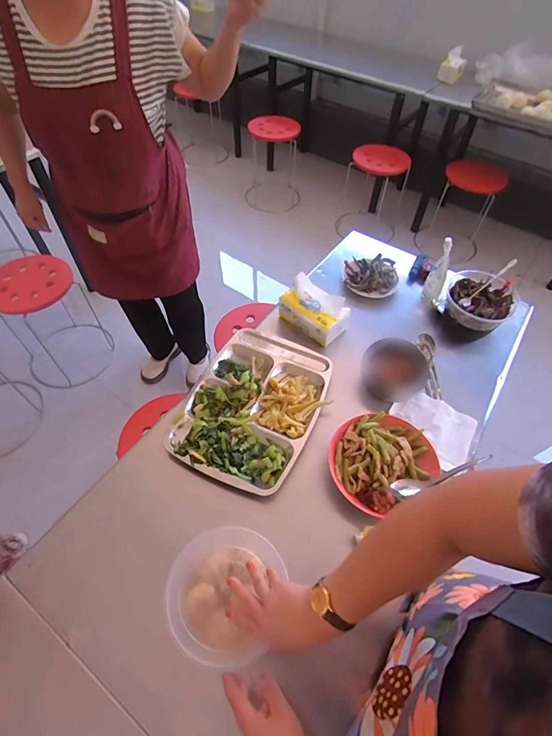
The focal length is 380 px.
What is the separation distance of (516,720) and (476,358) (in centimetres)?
85.4

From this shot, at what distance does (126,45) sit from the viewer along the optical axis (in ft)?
2.55

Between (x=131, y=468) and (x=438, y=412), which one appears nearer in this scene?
(x=131, y=468)

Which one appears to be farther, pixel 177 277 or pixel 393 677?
pixel 177 277

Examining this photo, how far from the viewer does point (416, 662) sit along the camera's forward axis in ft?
1.32

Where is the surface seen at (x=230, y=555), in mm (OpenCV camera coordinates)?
(-68, 279, 569)

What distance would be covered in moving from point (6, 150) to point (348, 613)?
124.2 cm

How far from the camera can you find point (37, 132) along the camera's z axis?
0.83 m

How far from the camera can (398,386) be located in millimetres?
807

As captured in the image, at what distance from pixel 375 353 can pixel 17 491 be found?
1460 millimetres

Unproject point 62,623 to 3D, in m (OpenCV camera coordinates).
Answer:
(-0.314, 0.377, 0.565)

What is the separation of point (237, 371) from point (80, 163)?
0.61 metres

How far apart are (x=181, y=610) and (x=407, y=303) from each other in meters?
0.84

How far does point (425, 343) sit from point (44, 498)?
151.9 centimetres

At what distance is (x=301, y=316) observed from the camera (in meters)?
0.87

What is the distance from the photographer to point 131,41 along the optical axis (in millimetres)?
788

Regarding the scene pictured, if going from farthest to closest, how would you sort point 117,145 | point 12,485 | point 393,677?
point 12,485
point 117,145
point 393,677

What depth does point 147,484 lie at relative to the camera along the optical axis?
683 millimetres

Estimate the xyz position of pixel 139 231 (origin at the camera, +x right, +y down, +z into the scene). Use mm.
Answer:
(-377, -379, 1060)

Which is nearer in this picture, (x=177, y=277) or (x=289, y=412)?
(x=289, y=412)

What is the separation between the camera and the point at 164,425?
73.1cm

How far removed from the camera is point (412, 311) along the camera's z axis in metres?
1.00

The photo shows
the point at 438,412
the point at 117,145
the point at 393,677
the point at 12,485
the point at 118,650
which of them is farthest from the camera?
the point at 12,485
